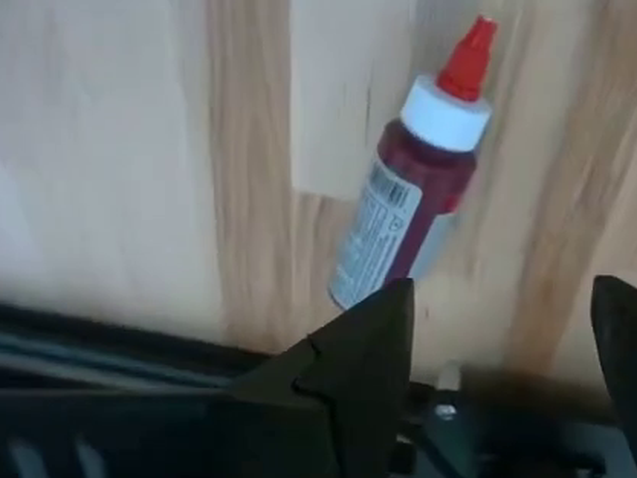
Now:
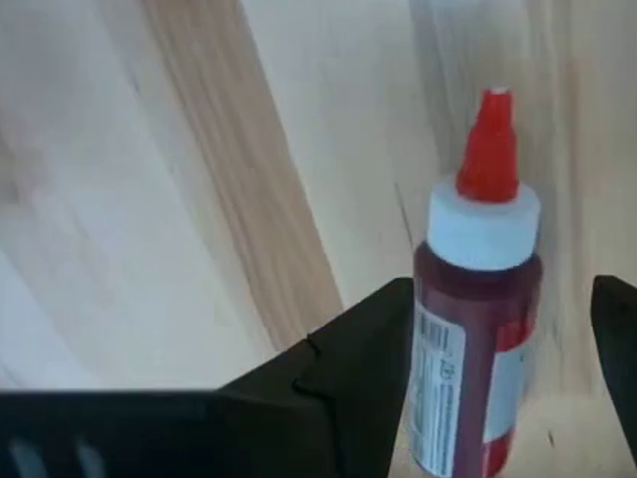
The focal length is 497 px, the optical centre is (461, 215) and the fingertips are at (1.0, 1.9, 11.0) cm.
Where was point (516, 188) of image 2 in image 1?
[479, 94]
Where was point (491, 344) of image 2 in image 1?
[436, 206]
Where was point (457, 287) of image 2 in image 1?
[420, 157]
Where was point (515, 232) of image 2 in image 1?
[469, 126]
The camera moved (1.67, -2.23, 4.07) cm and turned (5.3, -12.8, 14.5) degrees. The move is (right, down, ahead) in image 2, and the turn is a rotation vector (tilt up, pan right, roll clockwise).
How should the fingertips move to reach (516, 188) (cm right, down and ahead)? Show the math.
In image 1: (479, 94)
Lens distortion: small
Corrected for the turn = (479, 94) rotated by (-5.3, 12.8, -14.5) degrees = (565, 124)
Parallax in y = 124 − 188 = -64 px
Pixels from centre = 124 − 215 = -91 px
Depth = (focal length × move down − pixels from centre × move ahead) ÷ parallax = (497 × (-2.23) − (-91) × 4.07) ÷ (-64) = (-1108.31 − (-370.37)) ÷ (-64) = -737.94 ÷ (-64) = 11.5 cm
Right of the camera = (x − centre x) × depth ÷ focal length = (516 − 461) × 11.5 ÷ 497 = 1.3 cm
Down from the camera = (y − centre y) × depth ÷ focal length = (188 − 215) × 11.5 ÷ 497 = -0.6 cm
From the fingertips = (right, down, depth) − fingertips = (1.3, -0.6, 11.5) − (1.0, 1.9, 11.0) = (0.3, -2.5, 0.5) cm
Between the fingers? no
